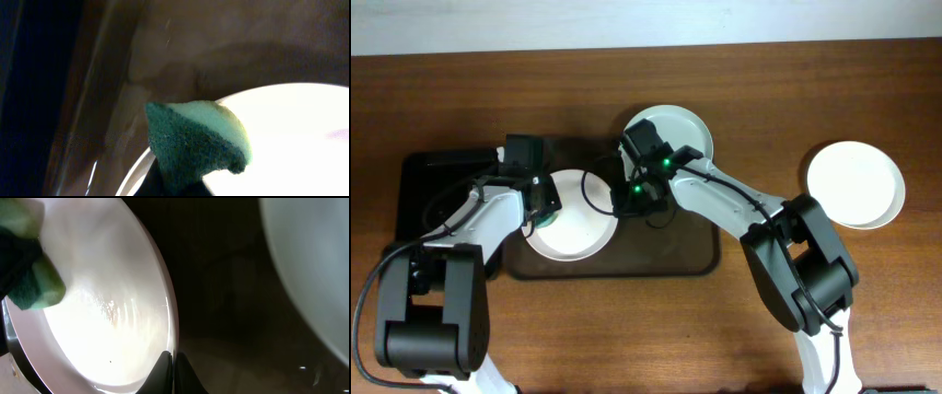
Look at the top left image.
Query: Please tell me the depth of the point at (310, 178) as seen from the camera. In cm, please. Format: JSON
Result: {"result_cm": 10.0}
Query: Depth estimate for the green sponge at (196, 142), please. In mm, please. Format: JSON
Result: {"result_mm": 73}
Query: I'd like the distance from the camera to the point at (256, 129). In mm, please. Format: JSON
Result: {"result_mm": 94}
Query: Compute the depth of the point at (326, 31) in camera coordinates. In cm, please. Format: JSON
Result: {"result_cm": 9.8}
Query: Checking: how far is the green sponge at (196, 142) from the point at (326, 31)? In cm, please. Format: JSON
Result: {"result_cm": 9.7}
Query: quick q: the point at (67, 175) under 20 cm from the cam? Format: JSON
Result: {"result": true}
